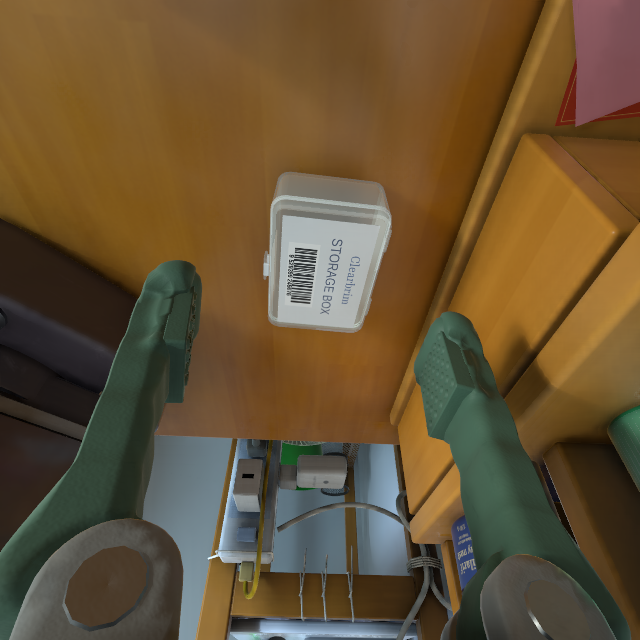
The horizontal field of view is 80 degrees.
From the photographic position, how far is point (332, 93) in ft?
0.530

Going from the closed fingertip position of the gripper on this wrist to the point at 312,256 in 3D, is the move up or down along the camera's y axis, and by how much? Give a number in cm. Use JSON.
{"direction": "up", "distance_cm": 3.2}

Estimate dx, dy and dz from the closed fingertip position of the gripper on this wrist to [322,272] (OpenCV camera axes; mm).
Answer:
(3, -25, 54)

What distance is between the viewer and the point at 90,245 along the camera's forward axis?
22.1 centimetres

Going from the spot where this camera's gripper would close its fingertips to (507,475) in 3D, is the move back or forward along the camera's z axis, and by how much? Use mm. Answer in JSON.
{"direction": "back", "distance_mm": 54}

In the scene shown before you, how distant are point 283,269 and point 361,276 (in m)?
0.040

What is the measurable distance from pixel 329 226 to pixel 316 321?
0.063m

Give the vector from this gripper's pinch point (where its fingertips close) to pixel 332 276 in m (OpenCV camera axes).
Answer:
(0.008, -0.024, 0.056)

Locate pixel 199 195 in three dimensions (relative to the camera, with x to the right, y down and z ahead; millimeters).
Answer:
(-63, -65, 197)

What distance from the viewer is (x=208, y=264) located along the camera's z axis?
229mm

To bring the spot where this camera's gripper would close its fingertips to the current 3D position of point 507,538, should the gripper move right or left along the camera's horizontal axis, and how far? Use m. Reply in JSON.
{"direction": "right", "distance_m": 0.037}

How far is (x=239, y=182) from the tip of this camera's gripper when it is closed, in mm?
98

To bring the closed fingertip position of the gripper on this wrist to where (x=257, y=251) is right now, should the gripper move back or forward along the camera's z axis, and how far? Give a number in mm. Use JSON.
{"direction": "forward", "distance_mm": 86}

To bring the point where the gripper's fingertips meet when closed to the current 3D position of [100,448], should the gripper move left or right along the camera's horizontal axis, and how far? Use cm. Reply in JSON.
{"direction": "left", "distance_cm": 3.7}

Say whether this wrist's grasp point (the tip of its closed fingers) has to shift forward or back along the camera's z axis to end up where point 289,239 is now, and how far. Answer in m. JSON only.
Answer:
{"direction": "forward", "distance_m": 0.040}

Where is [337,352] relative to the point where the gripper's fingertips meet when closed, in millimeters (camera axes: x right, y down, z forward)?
(15, 24, 154)

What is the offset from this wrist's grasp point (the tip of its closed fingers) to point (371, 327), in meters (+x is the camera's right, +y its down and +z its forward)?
(0.038, 0.004, 0.133)

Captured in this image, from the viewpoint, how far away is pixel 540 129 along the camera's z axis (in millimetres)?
160

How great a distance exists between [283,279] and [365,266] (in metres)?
0.042

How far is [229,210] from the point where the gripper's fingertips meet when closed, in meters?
0.102
